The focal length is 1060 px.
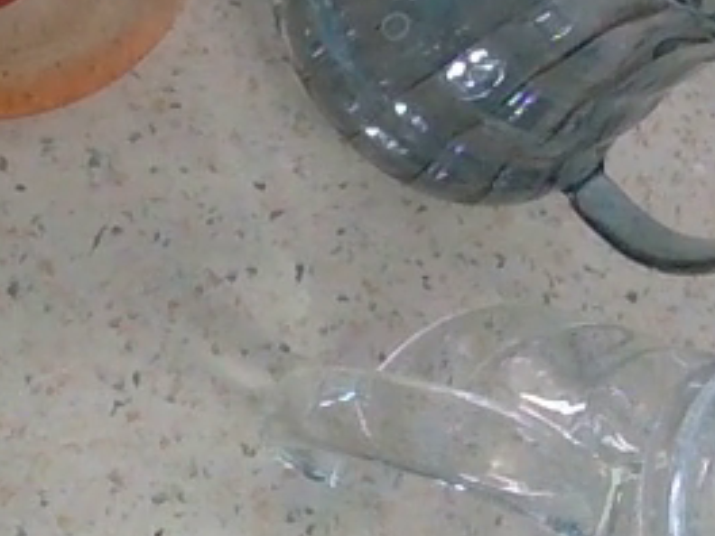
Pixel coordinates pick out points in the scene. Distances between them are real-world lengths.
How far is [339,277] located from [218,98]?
2.00 inches

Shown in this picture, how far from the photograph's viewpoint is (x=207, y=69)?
0.239 m

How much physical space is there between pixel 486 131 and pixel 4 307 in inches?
4.23

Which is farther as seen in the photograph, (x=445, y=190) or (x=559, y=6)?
(x=445, y=190)

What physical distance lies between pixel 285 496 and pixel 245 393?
24 mm

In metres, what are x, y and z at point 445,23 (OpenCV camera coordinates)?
(0.018, -0.049, 0.209)

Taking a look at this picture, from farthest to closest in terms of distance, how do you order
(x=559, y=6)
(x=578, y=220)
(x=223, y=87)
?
(x=578, y=220), (x=223, y=87), (x=559, y=6)

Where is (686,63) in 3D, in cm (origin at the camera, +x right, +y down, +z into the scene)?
(6.4, -4.0, 20.7)

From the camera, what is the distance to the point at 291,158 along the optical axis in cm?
24.8

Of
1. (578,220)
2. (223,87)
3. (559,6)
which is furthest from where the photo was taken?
(578,220)

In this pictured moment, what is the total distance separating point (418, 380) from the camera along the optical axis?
248 millimetres

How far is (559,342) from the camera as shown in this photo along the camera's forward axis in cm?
27.9

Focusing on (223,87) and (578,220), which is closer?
(223,87)

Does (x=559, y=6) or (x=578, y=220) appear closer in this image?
(x=559, y=6)

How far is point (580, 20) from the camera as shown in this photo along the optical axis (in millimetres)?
195

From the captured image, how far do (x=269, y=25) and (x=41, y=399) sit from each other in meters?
0.102

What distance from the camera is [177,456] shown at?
22.6cm

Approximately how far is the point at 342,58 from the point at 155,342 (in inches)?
2.87

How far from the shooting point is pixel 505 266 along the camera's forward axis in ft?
0.910

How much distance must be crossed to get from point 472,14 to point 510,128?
0.103ft

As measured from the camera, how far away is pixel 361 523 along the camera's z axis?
246 mm

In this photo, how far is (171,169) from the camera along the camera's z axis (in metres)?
0.232

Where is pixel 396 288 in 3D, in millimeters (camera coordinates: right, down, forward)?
(9, 4, 259)
